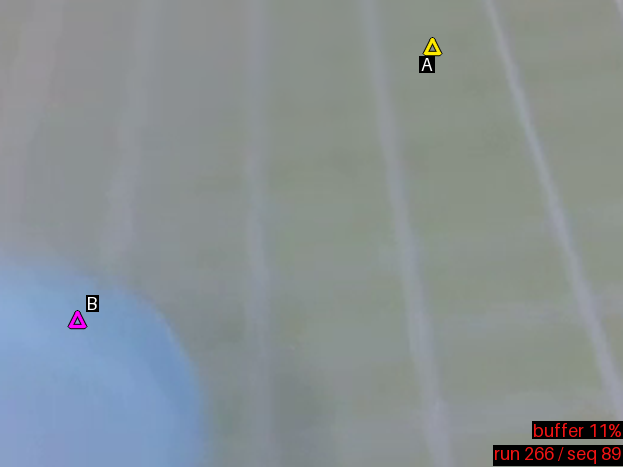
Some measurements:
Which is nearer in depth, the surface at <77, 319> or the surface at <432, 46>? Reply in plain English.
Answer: Looks like the surface at <77, 319>.
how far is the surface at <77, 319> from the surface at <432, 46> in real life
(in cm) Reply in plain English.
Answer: Estimated: 20.7 centimeters.
